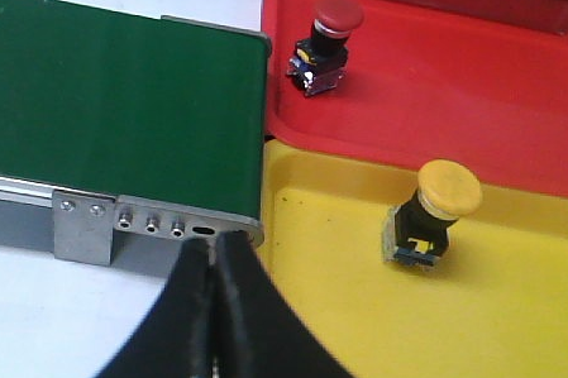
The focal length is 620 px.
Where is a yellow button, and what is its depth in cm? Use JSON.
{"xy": [450, 194], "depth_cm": 35.5}
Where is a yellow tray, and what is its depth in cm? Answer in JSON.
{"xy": [499, 339], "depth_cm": 38.3}
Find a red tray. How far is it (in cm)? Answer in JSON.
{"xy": [492, 76], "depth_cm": 55.1}
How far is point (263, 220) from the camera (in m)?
0.349
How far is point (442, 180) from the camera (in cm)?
36.2
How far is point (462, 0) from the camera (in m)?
0.594
